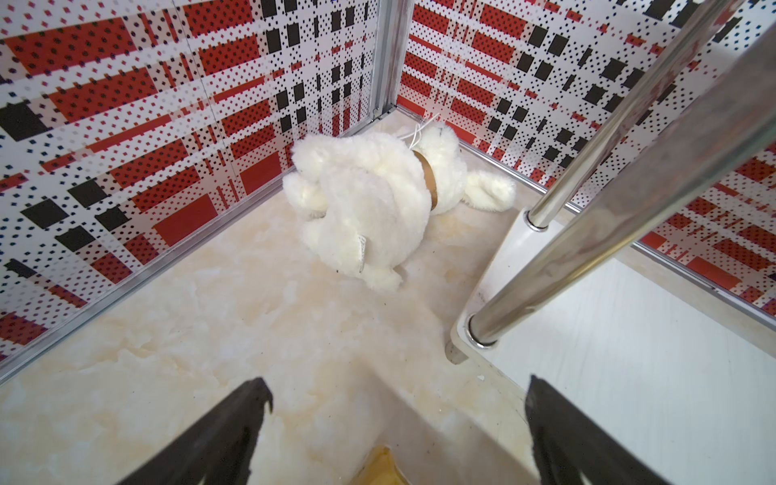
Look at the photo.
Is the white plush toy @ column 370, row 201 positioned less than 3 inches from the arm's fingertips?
no
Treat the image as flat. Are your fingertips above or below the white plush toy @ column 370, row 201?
below
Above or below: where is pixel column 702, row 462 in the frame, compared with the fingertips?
below
